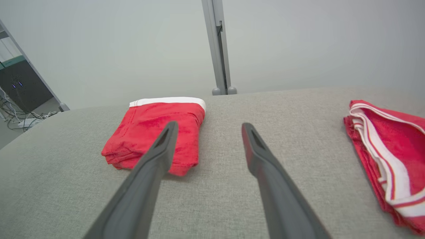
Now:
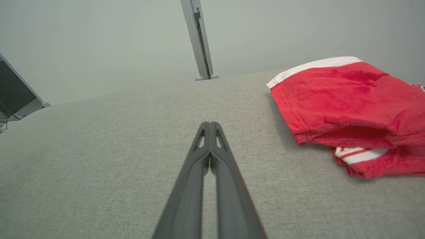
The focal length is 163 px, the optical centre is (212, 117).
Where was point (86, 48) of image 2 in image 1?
[107, 55]
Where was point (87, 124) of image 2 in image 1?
[106, 136]
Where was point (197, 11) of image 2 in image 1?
[219, 24]
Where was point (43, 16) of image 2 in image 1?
[68, 22]
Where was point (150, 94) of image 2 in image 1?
hidden
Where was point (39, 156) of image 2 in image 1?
[57, 168]
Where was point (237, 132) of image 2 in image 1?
hidden
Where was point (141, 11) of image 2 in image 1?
[163, 22]
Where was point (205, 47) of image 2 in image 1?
[224, 59]
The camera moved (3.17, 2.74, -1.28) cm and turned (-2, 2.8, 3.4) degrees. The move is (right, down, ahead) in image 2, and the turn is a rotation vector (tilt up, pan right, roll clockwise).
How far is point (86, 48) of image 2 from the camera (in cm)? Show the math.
Match in image 1: (107, 55)
Lens distortion: small
With the camera's turn undone = (107, 55) rotated by (2, -2.8, -3.4) degrees = (90, 53)
Disparity in y = 53 − 48 = 5 px, too small to triangulate
Depth ≈ 70.0 cm
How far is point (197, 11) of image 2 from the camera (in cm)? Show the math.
Match in image 1: (219, 24)
Lens distortion: small
With the camera's turn undone = (219, 24) rotated by (2, -2.8, -3.4) degrees = (205, 16)
Disparity in x = 205 − 197 = 8 px, too small to triangulate
Depth ≈ 57.9 cm
